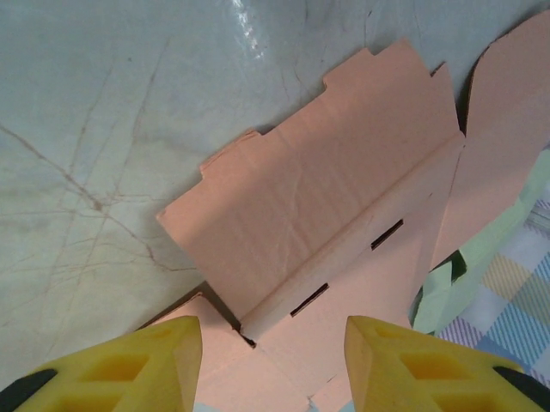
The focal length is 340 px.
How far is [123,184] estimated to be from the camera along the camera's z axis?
0.075 meters

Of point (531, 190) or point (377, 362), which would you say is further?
point (531, 190)

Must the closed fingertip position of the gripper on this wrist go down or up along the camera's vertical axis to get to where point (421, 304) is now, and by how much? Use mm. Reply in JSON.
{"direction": "down", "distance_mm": 84}

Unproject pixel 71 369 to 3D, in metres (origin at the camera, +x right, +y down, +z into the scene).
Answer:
(-0.038, 0.031, 0.064)

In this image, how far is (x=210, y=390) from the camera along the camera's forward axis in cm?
14.4

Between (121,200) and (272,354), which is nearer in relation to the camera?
(121,200)

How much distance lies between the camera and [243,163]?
9.3 cm

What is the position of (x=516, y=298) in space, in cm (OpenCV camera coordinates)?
(51.4, 19.1, 69.8)

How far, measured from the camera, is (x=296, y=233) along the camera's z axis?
0.364 ft

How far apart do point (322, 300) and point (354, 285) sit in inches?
0.89

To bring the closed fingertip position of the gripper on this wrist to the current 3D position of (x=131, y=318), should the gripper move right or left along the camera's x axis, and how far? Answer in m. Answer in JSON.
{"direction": "left", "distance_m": 0.041}

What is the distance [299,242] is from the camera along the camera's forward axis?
0.369ft

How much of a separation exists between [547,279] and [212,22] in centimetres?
88.5

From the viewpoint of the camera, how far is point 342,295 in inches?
6.39

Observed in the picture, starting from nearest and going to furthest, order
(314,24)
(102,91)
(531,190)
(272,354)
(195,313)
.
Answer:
(102,91) → (314,24) → (195,313) → (272,354) → (531,190)

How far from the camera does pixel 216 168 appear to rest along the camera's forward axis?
3.50 inches

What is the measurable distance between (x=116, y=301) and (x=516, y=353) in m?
0.805

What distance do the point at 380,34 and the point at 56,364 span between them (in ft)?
0.400

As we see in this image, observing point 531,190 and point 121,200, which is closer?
point 121,200

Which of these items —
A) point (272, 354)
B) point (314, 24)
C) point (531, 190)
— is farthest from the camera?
point (531, 190)

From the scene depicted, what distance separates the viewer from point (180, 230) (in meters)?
0.088

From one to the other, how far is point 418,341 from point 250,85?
0.071 metres

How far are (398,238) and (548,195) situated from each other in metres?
0.757

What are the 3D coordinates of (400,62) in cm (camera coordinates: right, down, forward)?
(4.6, -5.1, 11.7)

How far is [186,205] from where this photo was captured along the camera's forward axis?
8.7cm

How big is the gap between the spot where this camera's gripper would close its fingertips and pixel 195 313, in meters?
0.029

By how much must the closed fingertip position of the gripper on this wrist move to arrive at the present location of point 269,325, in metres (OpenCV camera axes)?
(-0.001, 0.009, 0.033)
